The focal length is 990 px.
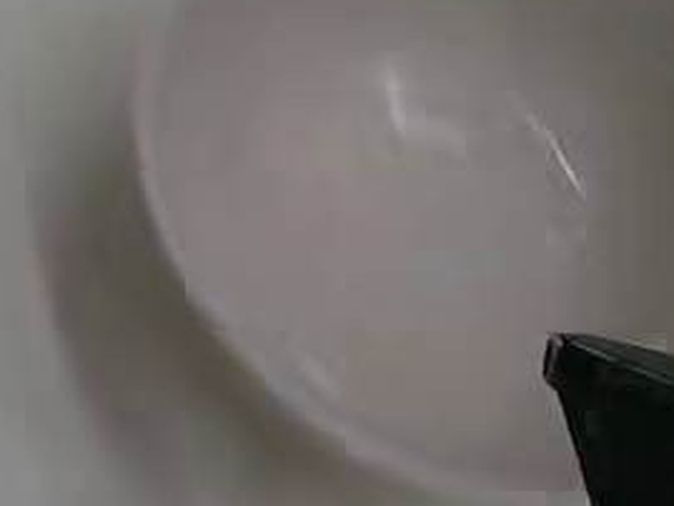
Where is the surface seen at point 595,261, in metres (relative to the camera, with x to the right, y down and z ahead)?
(0.056, 0.002, 0.232)

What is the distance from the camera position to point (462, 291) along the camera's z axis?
22.7 cm

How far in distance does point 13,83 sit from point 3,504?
0.331 feet

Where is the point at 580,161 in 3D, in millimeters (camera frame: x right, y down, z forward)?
(55, -21, 241)

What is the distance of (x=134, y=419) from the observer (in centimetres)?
20.2

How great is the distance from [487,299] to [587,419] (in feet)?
0.416

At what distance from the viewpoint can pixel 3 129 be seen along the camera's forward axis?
0.225 meters

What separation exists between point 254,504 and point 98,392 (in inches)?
1.57

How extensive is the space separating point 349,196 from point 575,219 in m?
0.052

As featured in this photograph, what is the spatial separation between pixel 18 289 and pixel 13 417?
0.029 meters

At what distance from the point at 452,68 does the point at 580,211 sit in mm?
45

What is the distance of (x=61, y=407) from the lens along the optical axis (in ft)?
0.655

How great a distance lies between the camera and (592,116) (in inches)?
9.53

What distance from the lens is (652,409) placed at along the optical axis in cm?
8.9

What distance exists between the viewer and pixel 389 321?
0.220 metres

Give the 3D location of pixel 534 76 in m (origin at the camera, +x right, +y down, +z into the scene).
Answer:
(0.045, -0.041, 0.244)

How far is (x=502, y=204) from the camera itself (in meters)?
0.238

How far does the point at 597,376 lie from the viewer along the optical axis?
0.324ft
